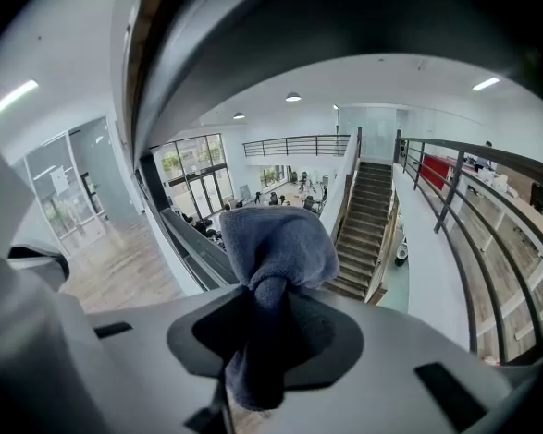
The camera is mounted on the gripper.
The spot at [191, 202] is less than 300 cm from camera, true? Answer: No.
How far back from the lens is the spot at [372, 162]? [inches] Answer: Estimated at 173.4 in.
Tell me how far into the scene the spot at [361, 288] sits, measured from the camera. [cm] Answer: About 302.7 cm from the camera.
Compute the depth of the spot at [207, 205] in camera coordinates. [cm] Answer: The camera is 767.2 cm from the spot at [207, 205].
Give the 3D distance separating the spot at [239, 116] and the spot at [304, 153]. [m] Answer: About 3.494 m.
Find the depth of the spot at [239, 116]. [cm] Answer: Looks like 550.2 cm.
